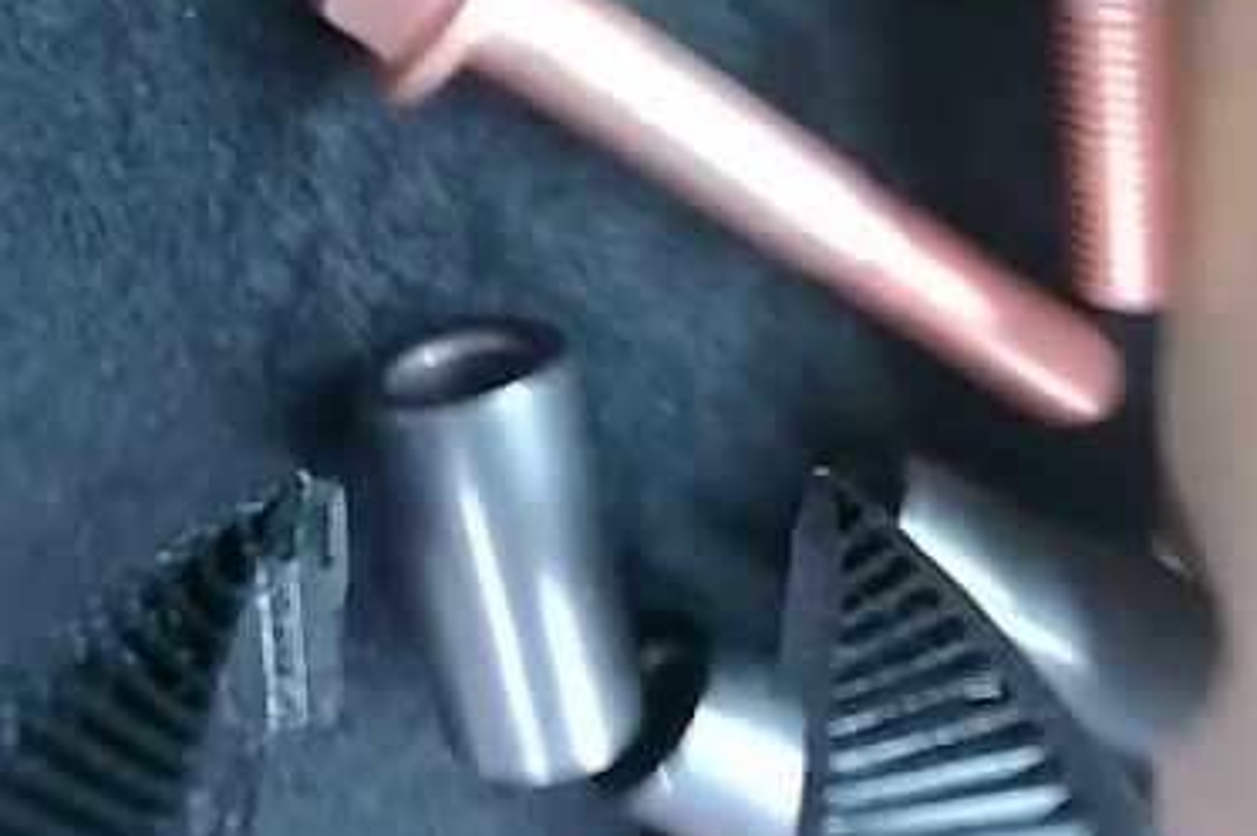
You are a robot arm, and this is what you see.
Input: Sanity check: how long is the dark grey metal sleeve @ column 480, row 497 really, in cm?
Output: 4.4cm
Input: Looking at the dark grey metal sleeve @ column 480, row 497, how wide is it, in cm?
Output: 1.9cm
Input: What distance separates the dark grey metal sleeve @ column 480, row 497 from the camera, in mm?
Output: 137mm
